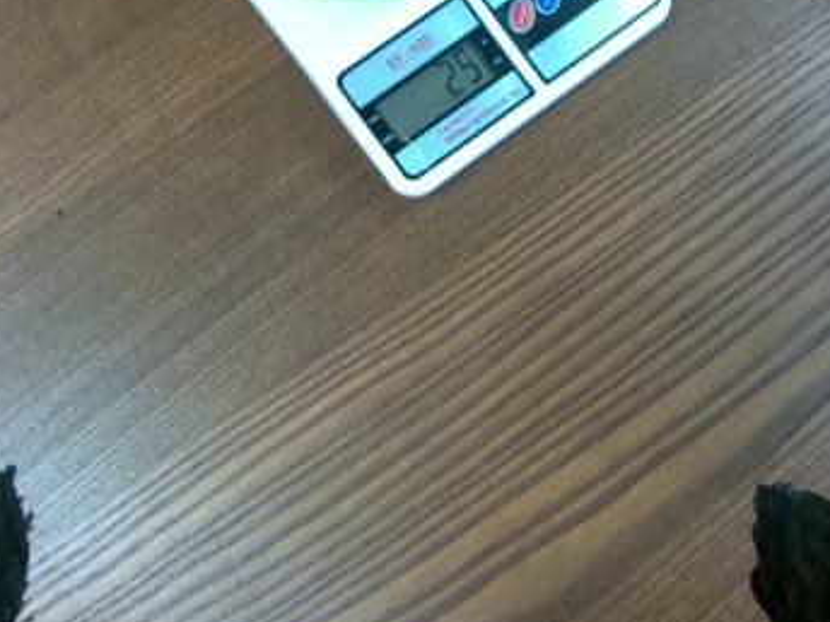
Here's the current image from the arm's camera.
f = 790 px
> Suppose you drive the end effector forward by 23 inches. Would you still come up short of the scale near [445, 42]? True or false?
false
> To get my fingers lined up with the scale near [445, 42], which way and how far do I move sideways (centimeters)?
right: 1.5 centimeters
